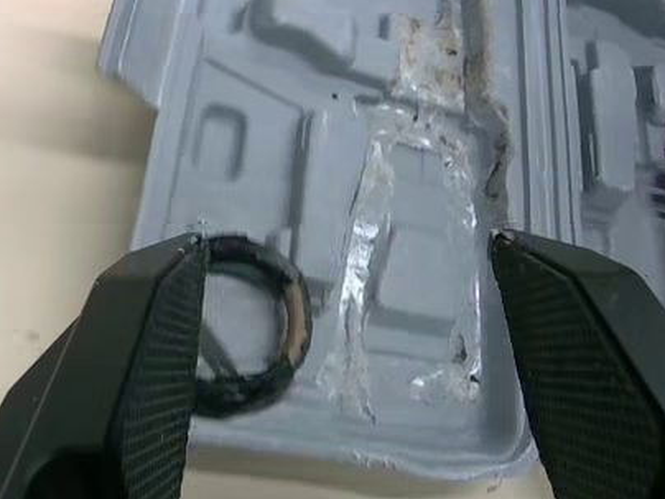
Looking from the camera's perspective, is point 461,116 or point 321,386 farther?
point 461,116

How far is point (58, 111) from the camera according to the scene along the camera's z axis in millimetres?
183

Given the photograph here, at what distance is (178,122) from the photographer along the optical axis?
0.569 feet

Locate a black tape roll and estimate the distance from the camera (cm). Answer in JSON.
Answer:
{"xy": [292, 331], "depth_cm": 17.0}

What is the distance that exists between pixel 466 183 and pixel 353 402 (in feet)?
0.270

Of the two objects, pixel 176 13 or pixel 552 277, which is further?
pixel 176 13

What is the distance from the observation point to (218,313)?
17.1 cm

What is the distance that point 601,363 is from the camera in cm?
6.9

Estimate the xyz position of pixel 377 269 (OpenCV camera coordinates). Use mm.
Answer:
(13, 6, 195)

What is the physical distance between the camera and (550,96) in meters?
0.229

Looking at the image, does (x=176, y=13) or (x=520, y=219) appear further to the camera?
(x=520, y=219)

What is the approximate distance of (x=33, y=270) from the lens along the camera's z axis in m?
0.171

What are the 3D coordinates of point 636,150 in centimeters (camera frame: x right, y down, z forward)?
(10.9, -3.6, 23.5)

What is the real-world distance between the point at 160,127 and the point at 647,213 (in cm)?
17.7

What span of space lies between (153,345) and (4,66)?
5.76 inches

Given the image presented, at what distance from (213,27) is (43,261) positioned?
0.086m

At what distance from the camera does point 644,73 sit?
0.846 feet

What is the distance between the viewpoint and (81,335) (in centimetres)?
7.2
